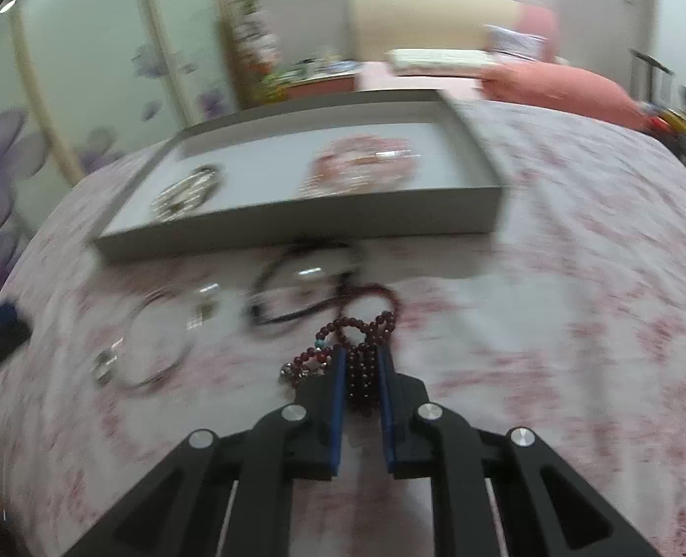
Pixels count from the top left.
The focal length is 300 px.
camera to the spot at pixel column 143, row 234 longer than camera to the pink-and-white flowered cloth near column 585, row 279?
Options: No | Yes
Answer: Yes
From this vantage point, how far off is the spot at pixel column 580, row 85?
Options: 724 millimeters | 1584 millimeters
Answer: 724 millimeters
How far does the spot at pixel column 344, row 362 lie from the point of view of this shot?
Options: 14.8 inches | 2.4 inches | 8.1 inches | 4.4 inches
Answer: 4.4 inches
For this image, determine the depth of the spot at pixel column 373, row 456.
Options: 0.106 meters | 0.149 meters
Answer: 0.106 meters
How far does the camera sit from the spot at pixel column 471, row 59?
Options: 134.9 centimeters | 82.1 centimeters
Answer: 134.9 centimeters
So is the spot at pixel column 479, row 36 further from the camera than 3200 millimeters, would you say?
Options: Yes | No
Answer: No
